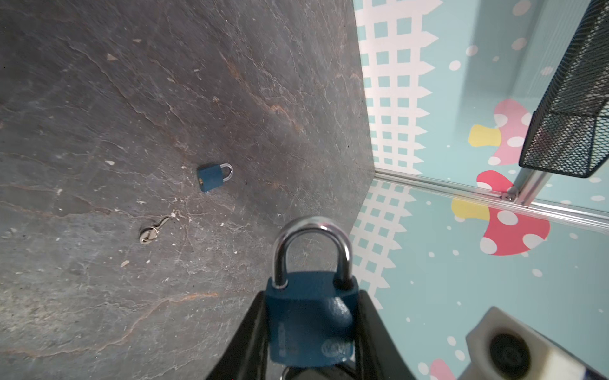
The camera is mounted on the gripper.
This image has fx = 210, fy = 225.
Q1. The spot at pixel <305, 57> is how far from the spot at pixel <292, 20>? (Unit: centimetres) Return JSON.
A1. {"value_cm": 5.2}

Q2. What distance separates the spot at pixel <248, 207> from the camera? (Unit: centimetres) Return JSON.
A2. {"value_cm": 31.1}

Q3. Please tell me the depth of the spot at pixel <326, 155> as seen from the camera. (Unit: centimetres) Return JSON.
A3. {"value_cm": 47.5}

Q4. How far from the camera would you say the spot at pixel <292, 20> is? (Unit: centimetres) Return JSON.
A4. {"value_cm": 30.8}

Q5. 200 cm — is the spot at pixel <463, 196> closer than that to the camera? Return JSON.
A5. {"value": true}

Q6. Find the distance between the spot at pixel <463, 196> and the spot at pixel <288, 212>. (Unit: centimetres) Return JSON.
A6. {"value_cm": 62.9}

